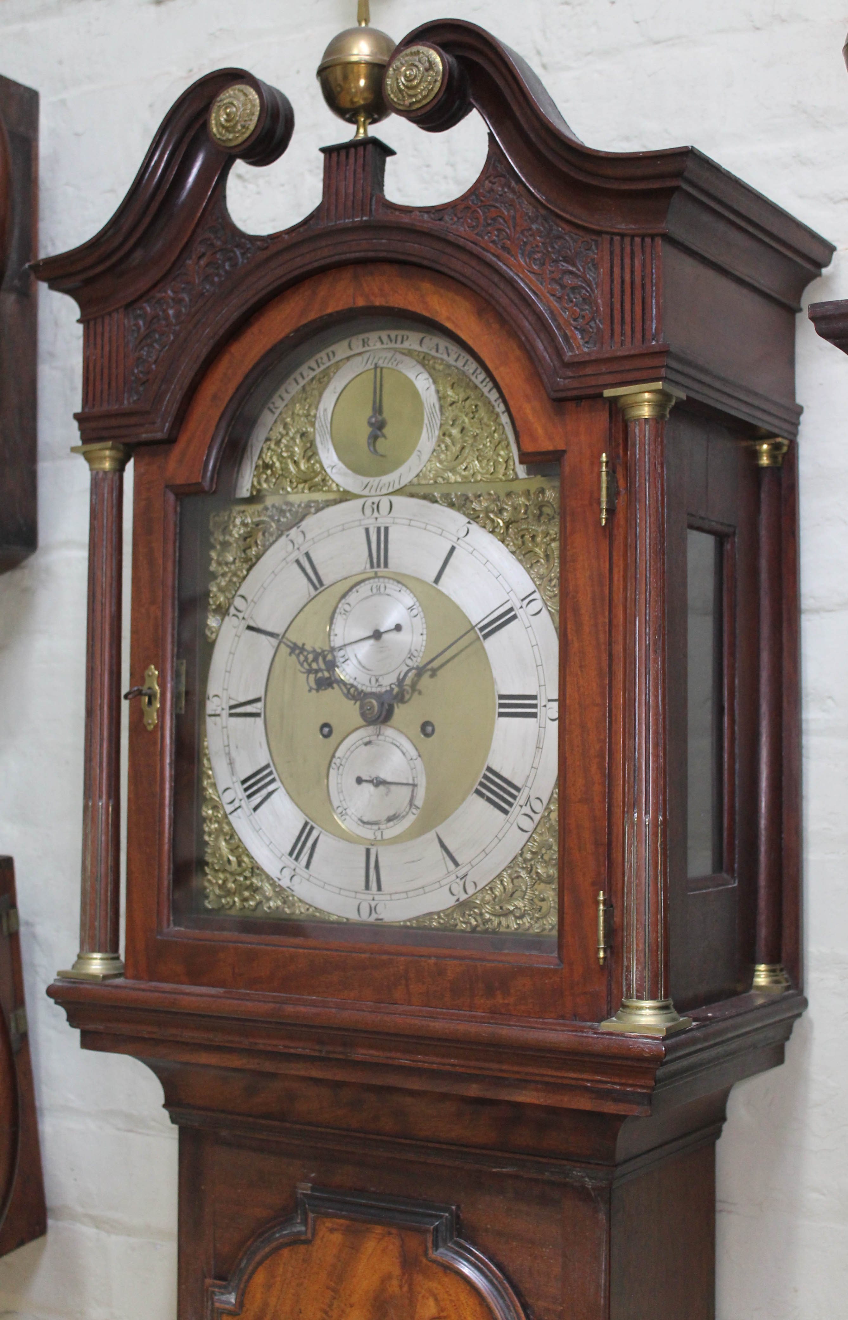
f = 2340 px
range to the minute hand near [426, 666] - 1546 millimetres
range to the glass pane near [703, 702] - 1557 millimetres
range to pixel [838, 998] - 1642 millimetres
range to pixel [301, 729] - 1587 millimetres
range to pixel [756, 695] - 1624 millimetres
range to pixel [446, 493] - 1546 millimetres
